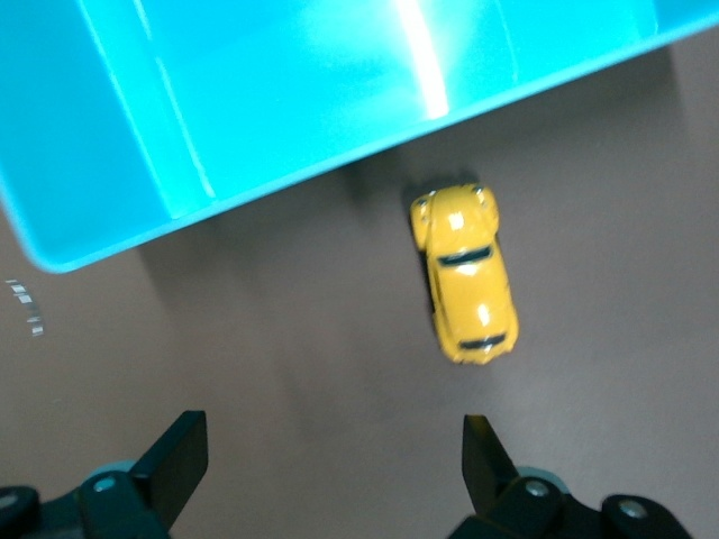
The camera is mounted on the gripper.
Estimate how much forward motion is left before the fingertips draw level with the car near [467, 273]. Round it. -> About 8cm
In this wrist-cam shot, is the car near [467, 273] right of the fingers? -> Yes
